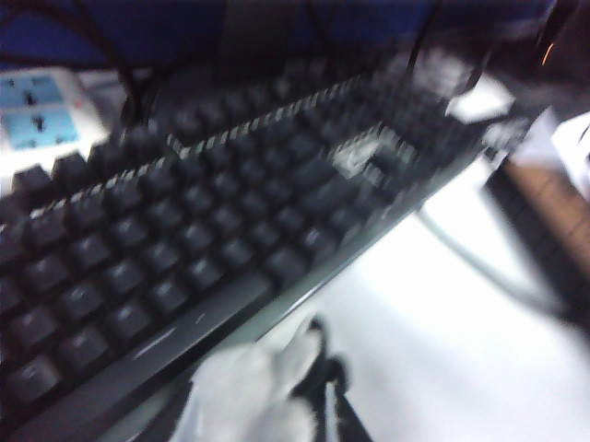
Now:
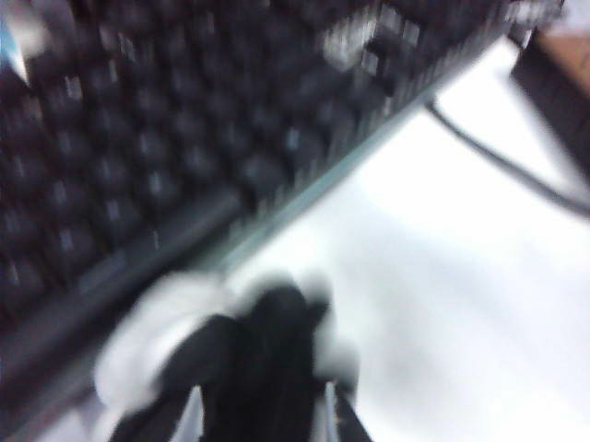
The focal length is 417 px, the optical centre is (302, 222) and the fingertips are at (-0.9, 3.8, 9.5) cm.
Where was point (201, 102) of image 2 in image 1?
[238, 199]
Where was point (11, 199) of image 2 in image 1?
[77, 274]
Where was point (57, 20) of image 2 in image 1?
[114, 115]
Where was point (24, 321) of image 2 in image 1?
[88, 380]
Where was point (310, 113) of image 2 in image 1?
[326, 215]
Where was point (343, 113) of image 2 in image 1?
[351, 216]
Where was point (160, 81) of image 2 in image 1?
[205, 179]
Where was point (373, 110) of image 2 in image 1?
[376, 214]
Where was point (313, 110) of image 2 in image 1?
[329, 212]
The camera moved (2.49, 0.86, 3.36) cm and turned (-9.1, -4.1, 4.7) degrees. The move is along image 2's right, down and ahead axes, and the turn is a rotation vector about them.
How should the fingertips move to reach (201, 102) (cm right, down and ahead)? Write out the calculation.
In image 1: (238, 199)
Lens distortion: small
Corrected for the turn = (238, 199) rotated by (9.1, 4.1, -4.7) degrees = (263, 136)
Shift in x = 263 - 201 = 62 px
Pixels from centre = 263 - 302 = -39 px
Depth = (focal length * move right - pixels from centre * move ahead) / shift = (417 * 2.49 - (-39) * 3.36) / 62 = (1038.33 - (-131.04)) / 62 = 1169.37 / 62 = 18.9 cm
Right of the camera = (x - centre x) * depth / focal length = (201 - 302) * 18.9 / 417 = -4.6 cm
Down from the camera = (y - centre y) * depth / focal length = (102 - 222) * 18.9 / 417 = -5.4 cm
From the fingertips = (right, down, depth) - fingertips = (-4.6, -5.4, 18.9) - (-0.9, 3.8, 9.5) = (-3.7, -9.2, 9.4) cm
If I closed now, would that point be between the fingertips? no
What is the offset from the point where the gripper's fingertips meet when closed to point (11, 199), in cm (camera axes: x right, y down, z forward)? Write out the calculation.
In image 1: (77, 274)
Lens distortion: small
Corrected for the turn = (77, 274) rotated by (9.1, 4.1, -4.7) degrees = (118, 223)
Shift in x = 118 - 11 = 107 px
Pixels from centre = 118 - 302 = -184 px
Depth = (focal length * move right - pixels from centre * move ahead) / shift = (417 * 2.49 - (-184) * 3.36) / 107 = (1038.33 - (-618.24)) / 107 = 1656.57 / 107 = 15.5 cm
Right of the camera = (x - centre x) * depth / focal length = (11 - 302) * 15.5 / 417 = -10.8 cm
Down from the camera = (y - centre y) * depth / focal length = (199 - 222) * 15.5 / 417 = -0.9 cm
From the fingertips = (right, down, depth) - fingertips = (-10.8, -0.9, 15.5) - (-0.9, 3.8, 9.5) = (-9.9, -4.7, 6.0) cm
If I closed now, would that point be between the fingertips? no
